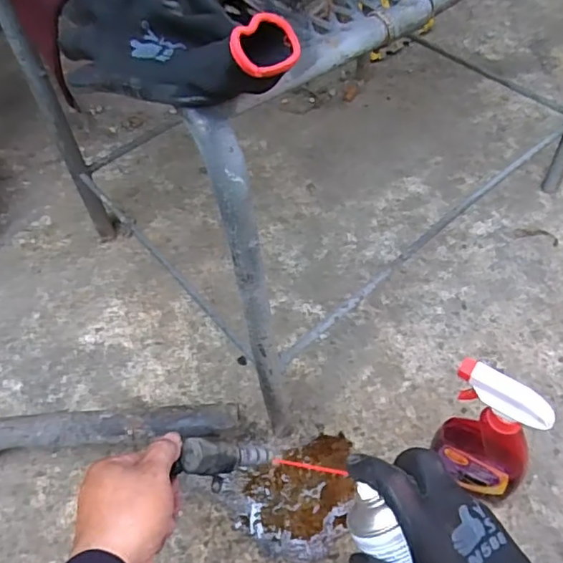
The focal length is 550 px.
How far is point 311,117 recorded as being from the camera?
3.507 ft

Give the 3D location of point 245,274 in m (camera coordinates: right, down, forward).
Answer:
(-0.030, -0.006, 0.463)

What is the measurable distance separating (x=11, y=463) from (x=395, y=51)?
1.039m

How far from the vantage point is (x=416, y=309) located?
2.637 ft

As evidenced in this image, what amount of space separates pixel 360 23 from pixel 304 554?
0.552 metres

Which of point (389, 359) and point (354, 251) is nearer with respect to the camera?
point (389, 359)

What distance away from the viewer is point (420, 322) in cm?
79.1

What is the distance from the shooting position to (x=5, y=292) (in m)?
0.855

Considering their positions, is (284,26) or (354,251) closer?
(284,26)

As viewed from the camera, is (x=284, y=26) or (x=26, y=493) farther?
(x=26, y=493)

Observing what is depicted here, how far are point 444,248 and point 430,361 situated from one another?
203 mm

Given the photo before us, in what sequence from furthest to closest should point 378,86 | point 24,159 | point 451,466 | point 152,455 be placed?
point 378,86
point 24,159
point 451,466
point 152,455

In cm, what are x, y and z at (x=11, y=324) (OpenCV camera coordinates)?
(-40.1, 6.5, 82.2)

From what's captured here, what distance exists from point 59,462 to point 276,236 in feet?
1.499

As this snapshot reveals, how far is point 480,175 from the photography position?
958 mm

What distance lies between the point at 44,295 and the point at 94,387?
188mm

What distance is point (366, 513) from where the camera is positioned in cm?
40.5

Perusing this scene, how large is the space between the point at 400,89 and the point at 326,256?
44.7 cm

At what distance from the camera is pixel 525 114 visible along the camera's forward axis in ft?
3.438

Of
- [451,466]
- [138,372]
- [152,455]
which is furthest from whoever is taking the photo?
[138,372]

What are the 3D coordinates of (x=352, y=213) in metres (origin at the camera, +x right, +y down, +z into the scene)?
(0.118, -0.115, 0.926)

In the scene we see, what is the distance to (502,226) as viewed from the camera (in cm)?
88.7

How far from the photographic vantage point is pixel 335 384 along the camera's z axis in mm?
742
